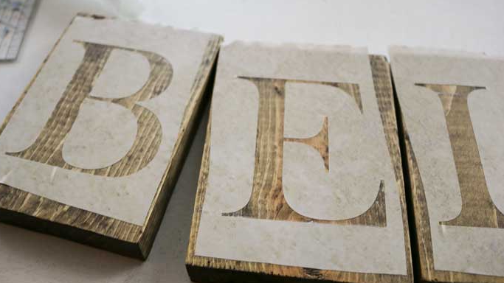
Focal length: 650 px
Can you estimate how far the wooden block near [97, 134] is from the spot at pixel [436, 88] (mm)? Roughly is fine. 270 millimeters or so.
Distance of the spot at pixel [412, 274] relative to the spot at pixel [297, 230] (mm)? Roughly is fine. Looks like 84 millimeters.
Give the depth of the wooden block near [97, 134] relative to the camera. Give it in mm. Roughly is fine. I'd estimate 508 millimeters.
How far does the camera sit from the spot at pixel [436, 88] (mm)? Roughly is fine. It's 518 millimeters away.
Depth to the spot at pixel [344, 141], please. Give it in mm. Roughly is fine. Maybe 496 millimeters.
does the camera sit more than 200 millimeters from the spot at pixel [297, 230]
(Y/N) Y
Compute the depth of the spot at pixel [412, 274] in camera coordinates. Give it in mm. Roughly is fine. Estimated at 444 millimeters.
